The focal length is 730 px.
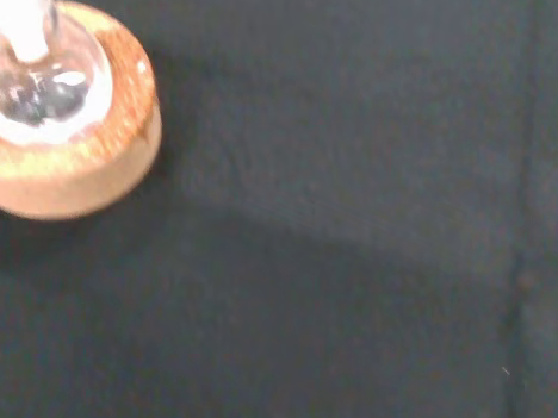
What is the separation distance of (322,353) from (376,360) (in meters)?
0.020

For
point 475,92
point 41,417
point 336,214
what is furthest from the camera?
point 475,92

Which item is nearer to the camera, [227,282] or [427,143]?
[227,282]

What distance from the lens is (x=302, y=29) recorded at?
33.5 centimetres

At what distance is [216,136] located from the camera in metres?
0.309

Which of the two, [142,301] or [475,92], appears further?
[475,92]

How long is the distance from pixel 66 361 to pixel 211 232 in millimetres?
70

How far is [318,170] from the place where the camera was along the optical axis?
0.306 m

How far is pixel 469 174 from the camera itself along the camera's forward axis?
12.21 inches

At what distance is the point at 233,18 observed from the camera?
335 millimetres

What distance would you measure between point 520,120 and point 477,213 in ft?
0.177

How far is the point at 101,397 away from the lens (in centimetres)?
26.1

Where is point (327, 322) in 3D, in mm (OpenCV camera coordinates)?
(18, 43, 278)

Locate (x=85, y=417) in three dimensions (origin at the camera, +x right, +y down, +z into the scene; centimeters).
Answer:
(-6.6, 7.1, 25.8)

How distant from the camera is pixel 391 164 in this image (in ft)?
1.015

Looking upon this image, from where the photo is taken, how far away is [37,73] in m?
0.259

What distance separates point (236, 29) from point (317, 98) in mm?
51

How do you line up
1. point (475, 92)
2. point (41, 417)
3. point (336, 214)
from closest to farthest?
point (41, 417)
point (336, 214)
point (475, 92)

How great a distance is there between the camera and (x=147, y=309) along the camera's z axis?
0.905 feet

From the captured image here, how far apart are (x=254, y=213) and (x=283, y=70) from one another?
72mm

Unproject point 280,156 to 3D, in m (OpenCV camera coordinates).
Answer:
(0.001, -0.022, 0.307)

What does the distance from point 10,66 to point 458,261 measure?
183mm

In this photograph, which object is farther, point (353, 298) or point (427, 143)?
point (427, 143)
